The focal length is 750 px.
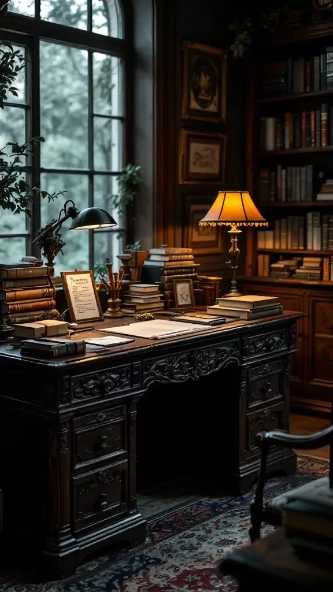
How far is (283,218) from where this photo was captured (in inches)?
218

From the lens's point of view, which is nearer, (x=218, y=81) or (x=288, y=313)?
(x=288, y=313)

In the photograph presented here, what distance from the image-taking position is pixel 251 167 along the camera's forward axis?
544 cm

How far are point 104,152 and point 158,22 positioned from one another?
0.88 metres

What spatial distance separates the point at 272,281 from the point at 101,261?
1.36m

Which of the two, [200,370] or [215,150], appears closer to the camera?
[200,370]

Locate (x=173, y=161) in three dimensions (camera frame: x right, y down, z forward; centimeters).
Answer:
(4, -87, 486)

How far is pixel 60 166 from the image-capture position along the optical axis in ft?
14.4

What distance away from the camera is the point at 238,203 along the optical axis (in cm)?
429

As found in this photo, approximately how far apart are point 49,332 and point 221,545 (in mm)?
1203

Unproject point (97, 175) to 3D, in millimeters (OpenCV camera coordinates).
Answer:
(-422, -743, 4625)

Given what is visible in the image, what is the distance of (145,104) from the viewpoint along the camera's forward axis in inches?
188

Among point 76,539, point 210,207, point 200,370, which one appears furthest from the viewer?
point 210,207

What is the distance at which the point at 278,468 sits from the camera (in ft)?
13.6

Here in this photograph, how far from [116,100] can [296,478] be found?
2541mm

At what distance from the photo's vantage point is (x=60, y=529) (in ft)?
9.86

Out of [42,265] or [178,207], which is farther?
[178,207]

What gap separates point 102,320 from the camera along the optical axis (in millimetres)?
3883

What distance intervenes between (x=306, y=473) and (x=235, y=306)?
1.04 metres

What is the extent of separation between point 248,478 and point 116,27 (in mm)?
2851

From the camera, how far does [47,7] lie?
4.21 m

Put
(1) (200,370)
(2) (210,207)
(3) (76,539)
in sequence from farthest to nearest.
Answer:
1. (2) (210,207)
2. (1) (200,370)
3. (3) (76,539)

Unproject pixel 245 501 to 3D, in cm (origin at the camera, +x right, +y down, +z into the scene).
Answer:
(41, 105, 383)
